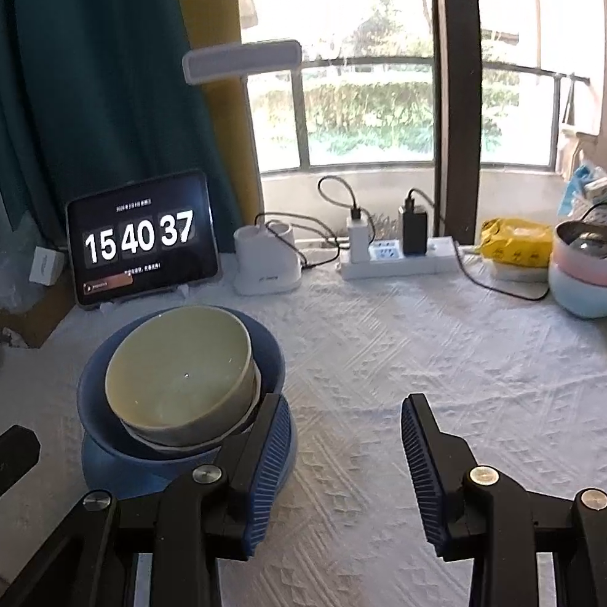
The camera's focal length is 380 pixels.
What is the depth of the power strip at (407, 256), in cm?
57.2
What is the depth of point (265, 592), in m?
0.206
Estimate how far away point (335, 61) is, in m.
1.690
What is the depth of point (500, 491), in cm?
7.1
